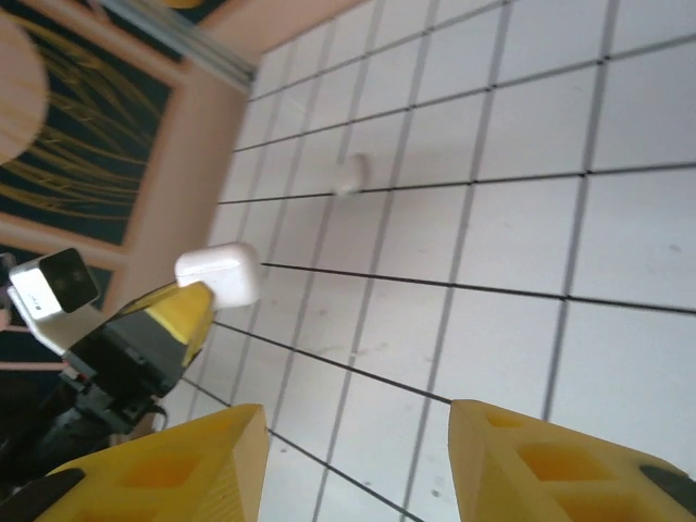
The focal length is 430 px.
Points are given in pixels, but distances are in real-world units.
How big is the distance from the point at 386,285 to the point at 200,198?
52.0 centimetres

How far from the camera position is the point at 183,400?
0.674 metres

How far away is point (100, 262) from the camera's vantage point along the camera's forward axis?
716 millimetres

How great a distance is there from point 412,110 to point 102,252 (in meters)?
0.559

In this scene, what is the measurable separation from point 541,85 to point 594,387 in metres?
0.262

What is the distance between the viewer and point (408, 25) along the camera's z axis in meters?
0.535

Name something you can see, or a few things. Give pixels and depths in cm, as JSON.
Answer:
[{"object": "blurry white blob", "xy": [351, 174], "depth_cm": 52.2}]

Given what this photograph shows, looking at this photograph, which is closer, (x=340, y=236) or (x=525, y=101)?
(x=525, y=101)

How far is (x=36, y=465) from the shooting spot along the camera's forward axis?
12.68 inches

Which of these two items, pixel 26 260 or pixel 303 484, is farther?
pixel 26 260

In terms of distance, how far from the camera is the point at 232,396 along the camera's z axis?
0.585 metres

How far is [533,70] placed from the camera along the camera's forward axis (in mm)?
392

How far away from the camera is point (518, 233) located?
0.361m

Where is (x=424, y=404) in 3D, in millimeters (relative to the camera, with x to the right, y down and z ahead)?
(68, 122, 379)

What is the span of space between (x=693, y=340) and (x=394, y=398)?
0.766ft

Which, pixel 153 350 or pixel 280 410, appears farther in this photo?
pixel 280 410

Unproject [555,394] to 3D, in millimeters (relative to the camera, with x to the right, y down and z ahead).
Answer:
(150, 93, 308)

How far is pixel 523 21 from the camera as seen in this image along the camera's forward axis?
1.361ft
